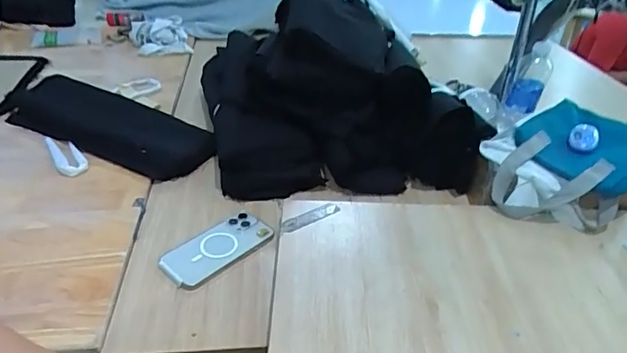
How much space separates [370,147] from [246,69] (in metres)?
0.262

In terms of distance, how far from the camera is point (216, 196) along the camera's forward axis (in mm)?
811

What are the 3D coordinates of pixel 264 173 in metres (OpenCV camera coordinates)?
(-0.081, -0.004, 0.789)

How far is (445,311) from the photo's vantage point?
0.561m

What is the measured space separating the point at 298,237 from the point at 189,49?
2.782 feet

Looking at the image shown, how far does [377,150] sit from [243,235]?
0.982ft

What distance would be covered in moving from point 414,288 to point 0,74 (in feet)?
3.631

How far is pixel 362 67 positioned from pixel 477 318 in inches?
17.57

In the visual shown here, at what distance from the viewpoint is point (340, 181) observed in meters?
0.861

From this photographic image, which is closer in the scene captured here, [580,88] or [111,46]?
[111,46]

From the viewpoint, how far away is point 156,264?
667 millimetres

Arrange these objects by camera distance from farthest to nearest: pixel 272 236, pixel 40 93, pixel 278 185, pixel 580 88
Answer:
pixel 580 88 → pixel 40 93 → pixel 278 185 → pixel 272 236

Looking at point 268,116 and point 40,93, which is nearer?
point 268,116

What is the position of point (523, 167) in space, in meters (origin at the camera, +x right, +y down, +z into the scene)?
(0.324, -0.014, 0.731)

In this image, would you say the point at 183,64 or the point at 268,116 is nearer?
the point at 268,116

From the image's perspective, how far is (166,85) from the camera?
1.101 metres

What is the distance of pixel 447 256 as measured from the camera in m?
0.624

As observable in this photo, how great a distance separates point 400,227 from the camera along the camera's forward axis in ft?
2.280

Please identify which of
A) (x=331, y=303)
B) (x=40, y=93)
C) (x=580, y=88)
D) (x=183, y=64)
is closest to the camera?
(x=331, y=303)

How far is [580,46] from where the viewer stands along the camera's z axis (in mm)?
2007

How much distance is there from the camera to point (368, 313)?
0.557 metres

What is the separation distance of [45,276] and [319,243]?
0.371 meters

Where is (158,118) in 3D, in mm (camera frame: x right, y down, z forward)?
(-310, -115, 952)
